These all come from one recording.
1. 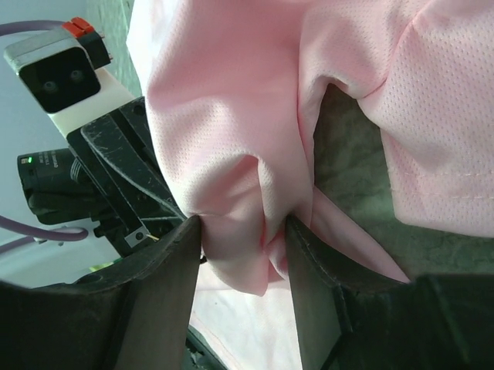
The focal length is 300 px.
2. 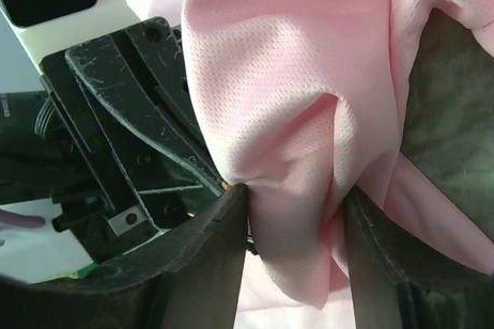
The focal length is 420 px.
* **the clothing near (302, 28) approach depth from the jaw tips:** 0.016 m
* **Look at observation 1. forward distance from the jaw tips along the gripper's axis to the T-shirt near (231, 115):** 0.010 m
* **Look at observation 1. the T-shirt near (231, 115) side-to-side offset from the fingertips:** left: 0.003 m
